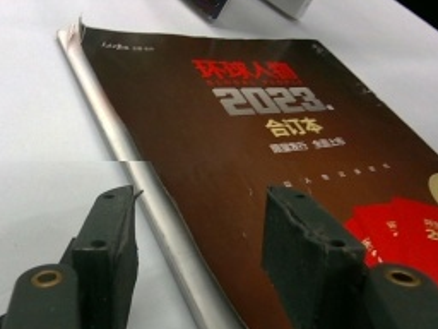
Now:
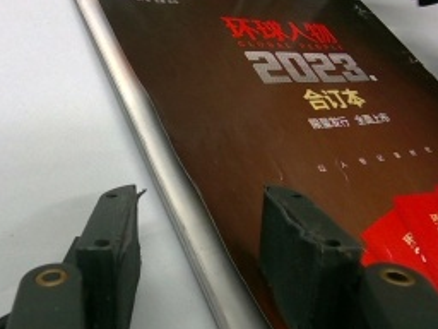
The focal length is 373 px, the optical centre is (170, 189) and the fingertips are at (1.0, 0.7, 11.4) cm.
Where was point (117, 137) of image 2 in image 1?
[102, 164]
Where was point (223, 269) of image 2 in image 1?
[198, 271]
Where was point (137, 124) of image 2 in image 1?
[119, 153]
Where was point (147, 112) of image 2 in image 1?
[127, 143]
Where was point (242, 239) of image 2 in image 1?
[218, 245]
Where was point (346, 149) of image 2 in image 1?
[308, 168]
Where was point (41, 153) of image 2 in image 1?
[37, 177]
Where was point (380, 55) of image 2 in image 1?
[336, 87]
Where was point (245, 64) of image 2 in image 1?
[213, 99]
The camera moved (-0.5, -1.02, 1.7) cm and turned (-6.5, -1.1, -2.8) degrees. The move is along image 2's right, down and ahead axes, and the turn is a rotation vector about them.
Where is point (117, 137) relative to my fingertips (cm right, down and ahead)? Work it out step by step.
Same point in image 1: (102, 164)
Lens distortion: small
Without the rotation = (102, 164) rotated by (6.5, 1.1, 2.8) degrees = (111, 118)
Disparity in y = 118 - 137 = -19 px
Pixels from centre = 118 - 189 = -71 px
Depth = (focal length × move down - pixels from centre × move ahead) / disparity = (373 × (-1.02) - (-71) × 1.7) / (-19) = (-380.46 - (-120.7)) / (-19) = -259.76 / (-19) = 13.7 cm
Right of the camera = (x - centre x) × depth / focal length = (117 - 170) × 13.7 / 373 = -1.9 cm
Down from the camera = (y - centre y) × depth / focal length = (137 - 189) × 13.7 / 373 = -1.9 cm
Offset = (right, down, depth) - fingertips = (-1.9, -1.9, 13.7) - (1.0, 0.7, 11.4) = (-2.9, -2.6, 2.3) cm
Between the fingers? no
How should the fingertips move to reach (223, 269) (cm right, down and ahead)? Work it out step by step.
Same point in image 1: (198, 271)
Lens distortion: small
Without the rotation = (198, 271) rotated by (6.5, 1.1, 2.8) degrees = (202, 229)
Disparity in y = 229 - 269 = -40 px
Pixels from centre = 229 - 189 = 40 px
Depth = (focal length × move down - pixels from centre × move ahead) / disparity = (373 × (-1.02) - 40 × 1.7) / (-40) = (-380.46 - 68) / (-40) = -448.46 / (-40) = 11.2 cm
Right of the camera = (x - centre x) × depth / focal length = (223 - 170) × 11.2 / 373 = 1.6 cm
Down from the camera = (y - centre y) × depth / focal length = (269 - 189) × 11.2 / 373 = 2.4 cm
Offset = (right, down, depth) - fingertips = (1.6, 2.4, 11.2) - (1.0, 0.7, 11.4) = (0.6, 1.7, -0.2) cm
Between the fingers? maybe
